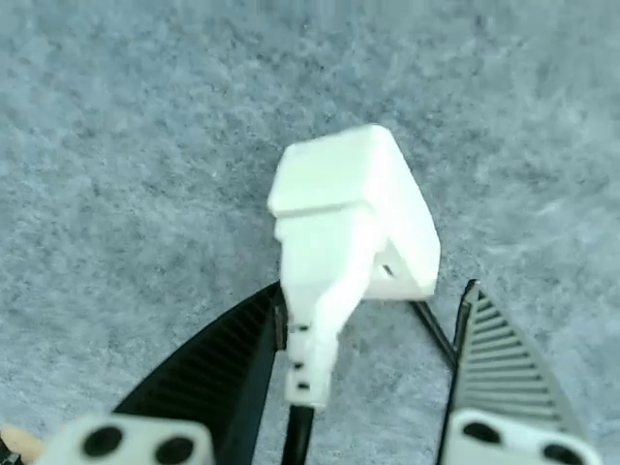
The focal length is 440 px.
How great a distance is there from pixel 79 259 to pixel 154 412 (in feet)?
0.312

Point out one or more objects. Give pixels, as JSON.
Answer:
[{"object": "white outlet socket", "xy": [334, 172]}]

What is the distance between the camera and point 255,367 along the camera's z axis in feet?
0.327

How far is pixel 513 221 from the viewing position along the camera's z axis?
0.130 meters

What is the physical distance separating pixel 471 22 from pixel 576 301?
0.310 feet

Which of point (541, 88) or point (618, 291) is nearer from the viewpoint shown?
point (541, 88)

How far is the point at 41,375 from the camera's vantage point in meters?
0.188

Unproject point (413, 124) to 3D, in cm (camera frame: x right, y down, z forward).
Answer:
(2.8, -2.9, 11.9)

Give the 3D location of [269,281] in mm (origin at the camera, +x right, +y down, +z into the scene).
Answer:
(-14, 17, 151)

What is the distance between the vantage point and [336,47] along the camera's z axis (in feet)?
0.367

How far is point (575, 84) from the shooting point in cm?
11.0

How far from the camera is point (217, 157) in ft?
0.428

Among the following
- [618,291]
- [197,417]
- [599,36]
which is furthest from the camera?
[618,291]

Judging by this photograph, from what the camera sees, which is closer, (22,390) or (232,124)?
(232,124)

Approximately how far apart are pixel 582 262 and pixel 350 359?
84mm

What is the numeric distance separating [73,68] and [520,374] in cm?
13.5

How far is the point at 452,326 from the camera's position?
0.153 meters

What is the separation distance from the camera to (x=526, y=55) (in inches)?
4.26
